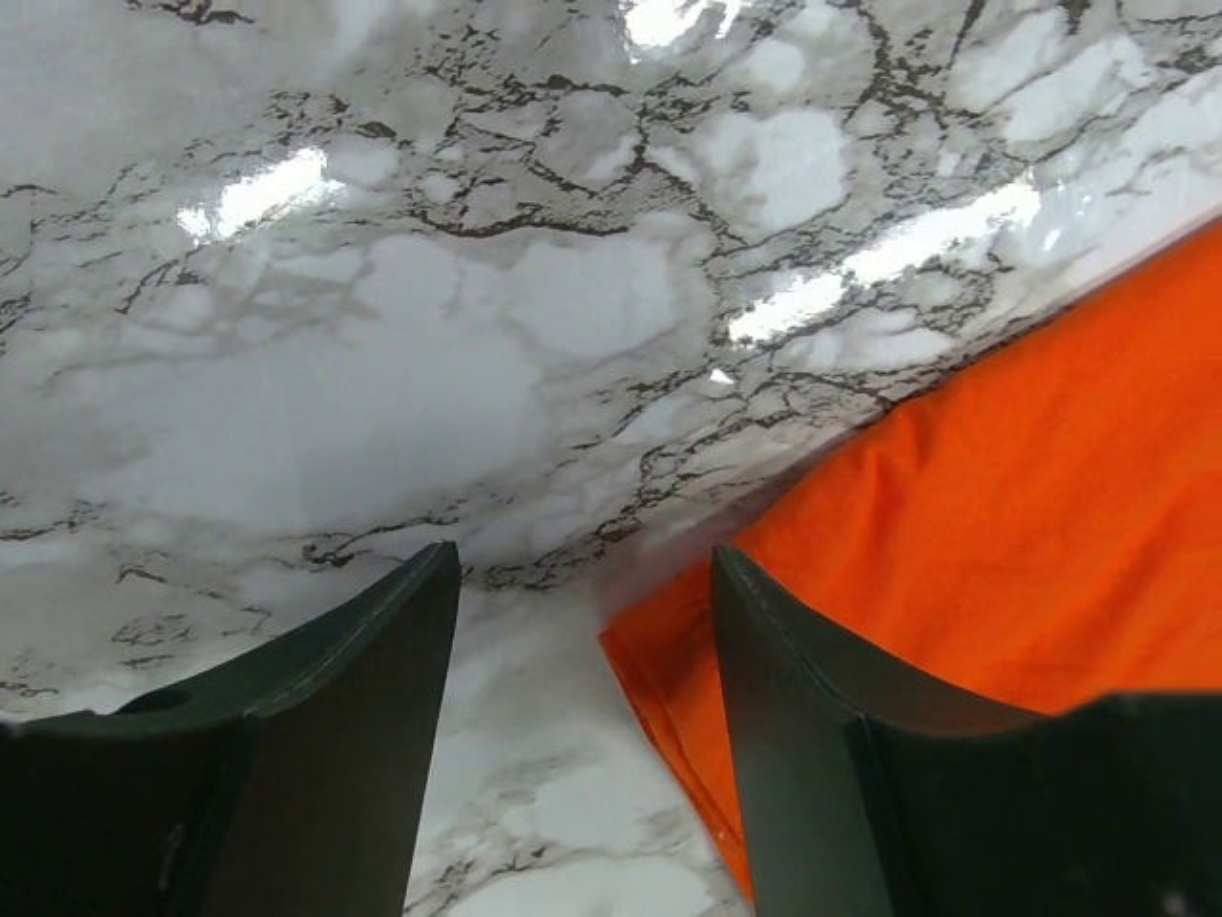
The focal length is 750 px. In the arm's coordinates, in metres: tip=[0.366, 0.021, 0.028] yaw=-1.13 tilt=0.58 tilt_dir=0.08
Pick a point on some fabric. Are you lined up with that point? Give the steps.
Fabric: at (1016, 533)
Going straight down, the gripper lands at: (573, 535)
Gap right in the picture ≈ 0.109 m
Gap up in the picture ≈ -0.010 m
Picture right, in the arm's axes = (cos(yaw), sin(yaw)) = (cos(-1.13), sin(-1.13)) = (0.427, -0.904)
Picture up, in the arm's axes = (-sin(yaw), cos(yaw)) = (0.904, 0.427)
Move = gap right × picture right + gap up × picture up = 0.109 × (0.427, -0.904) + (-0.010) × (0.904, 0.427) = (0.038, -0.103) m
Target = tip + move = (0.366, 0.021) + (0.038, -0.103) = (0.404, -0.082) m
Length of the move = √(0.038² + (-0.103)²) = 0.110 m
Lined up (within 0.02 m)? 0.110 ≥ 0.02, so no
